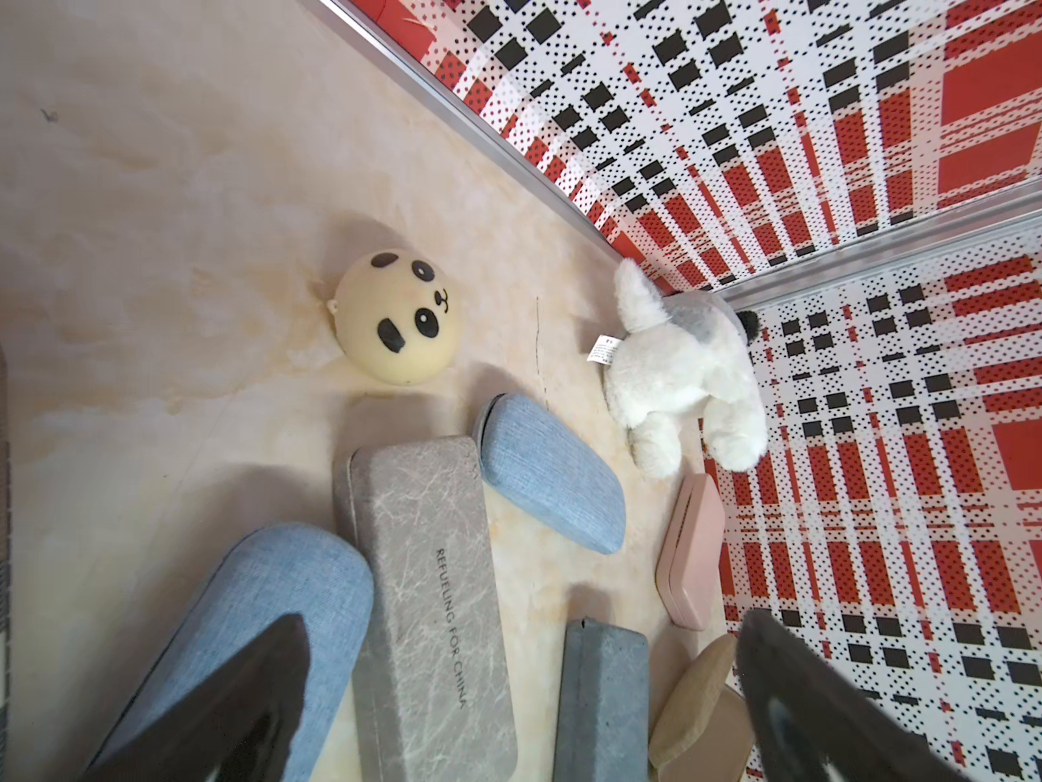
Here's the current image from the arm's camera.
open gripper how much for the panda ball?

about 0.066 metres

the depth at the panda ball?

about 0.210 metres

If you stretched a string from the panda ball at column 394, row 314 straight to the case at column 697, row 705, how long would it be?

about 0.375 metres

